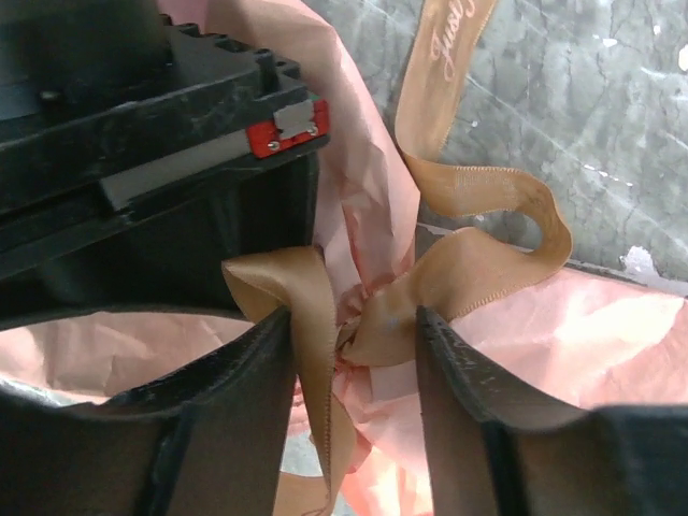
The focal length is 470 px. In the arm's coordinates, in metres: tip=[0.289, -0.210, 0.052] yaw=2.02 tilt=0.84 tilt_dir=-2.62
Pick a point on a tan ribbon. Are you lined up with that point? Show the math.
Tan ribbon: at (471, 269)
Going straight down, the gripper lands at: (363, 309)
Error right in the image ≈ 0.036 m
Error up in the image ≈ 0.015 m
Image right, in the arm's axes = (cos(yaw), sin(yaw)) = (cos(2.02), sin(2.02)) = (-0.434, 0.901)
Image up, in the arm's axes = (-sin(yaw), cos(yaw)) = (-0.901, -0.434)
Move = error right × image right + error up × image up = 0.036 × (-0.434, 0.901) + 0.015 × (-0.901, -0.434) = (-0.029, 0.026) m
New position = tip + move = (0.289, -0.210) + (-0.029, 0.026) = (0.260, -0.184) m
Length of the move = √((-0.029)² + 0.026²) = 0.039 m
Lined up (within 0.02 m)? 0.039 ≥ 0.02, so no
